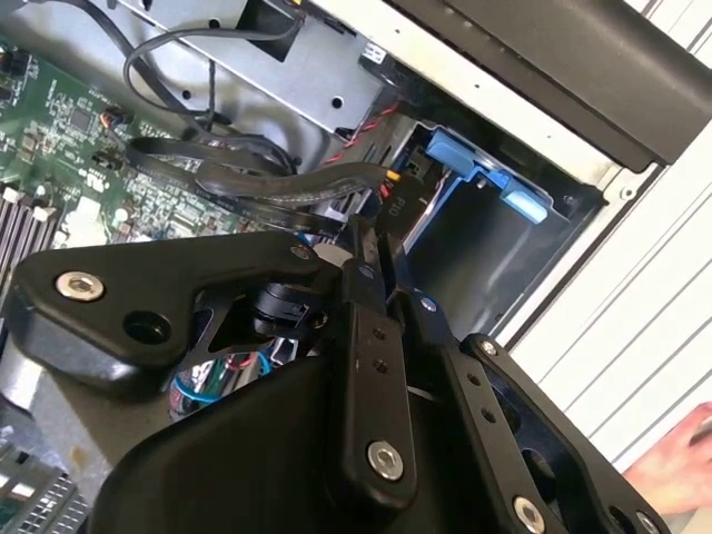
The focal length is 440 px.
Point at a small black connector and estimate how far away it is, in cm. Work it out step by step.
Location: (402, 198)
Edge pixels: (389, 233), (418, 179)
Size in the image = sqrt((418 - 389)**2 + (233 - 179)**2) = 61 px
Actual size ~ 2.2 cm
Distance = focal length * actual size / size in the image = 440 * 2.2 / 61 = 15.9 cm
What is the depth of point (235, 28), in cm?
18.9
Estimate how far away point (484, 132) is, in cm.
15.1
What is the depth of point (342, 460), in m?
0.06
